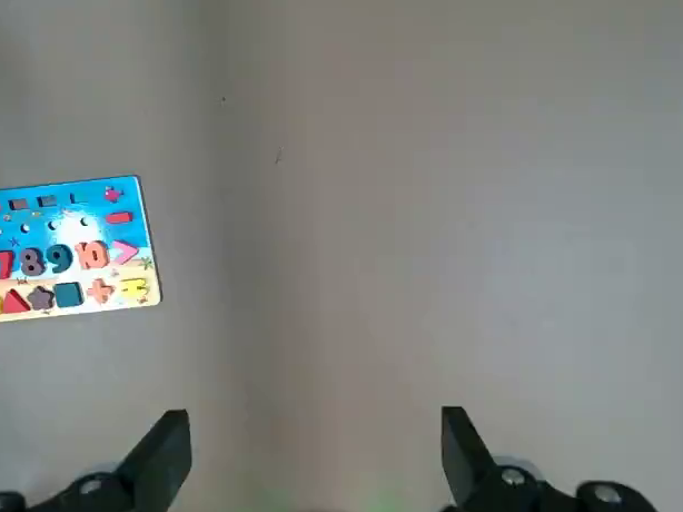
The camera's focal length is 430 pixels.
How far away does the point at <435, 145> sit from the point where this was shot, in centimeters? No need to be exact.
It's roughly 56 cm from the lens.
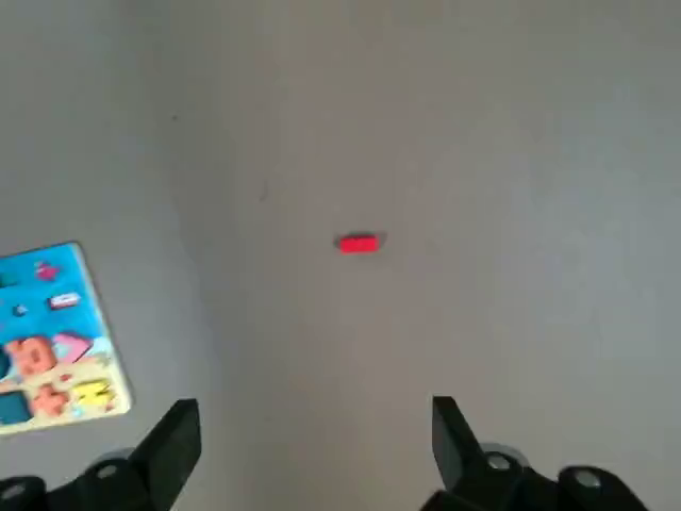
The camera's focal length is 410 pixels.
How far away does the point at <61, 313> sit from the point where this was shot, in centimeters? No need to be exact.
It's roughly 40 cm from the lens.
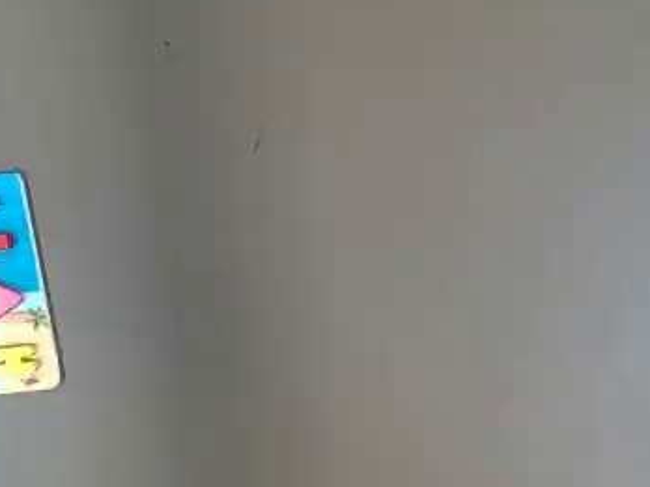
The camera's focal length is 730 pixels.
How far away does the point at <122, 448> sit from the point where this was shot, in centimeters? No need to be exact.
It's roughly 61 cm from the lens.
